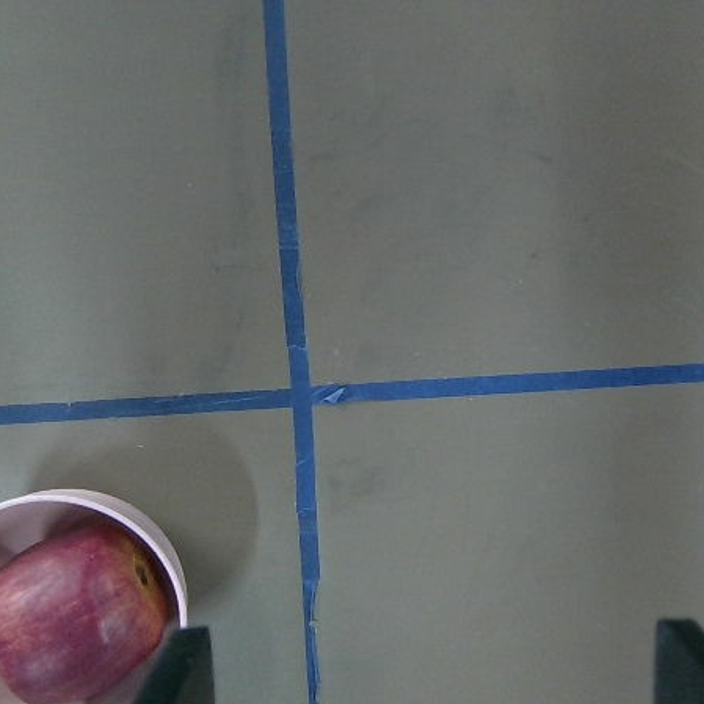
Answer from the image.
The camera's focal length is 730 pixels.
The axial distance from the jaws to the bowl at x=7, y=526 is 19.1 cm.
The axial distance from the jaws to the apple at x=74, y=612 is 14.8 cm.
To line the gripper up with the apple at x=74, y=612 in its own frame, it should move 14.4 cm to the left and 5.9 cm down.
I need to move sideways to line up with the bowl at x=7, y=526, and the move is 19.4 cm to the left.
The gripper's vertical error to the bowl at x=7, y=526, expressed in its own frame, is 3.5 cm down.
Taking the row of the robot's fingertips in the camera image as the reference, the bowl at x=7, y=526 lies above it.
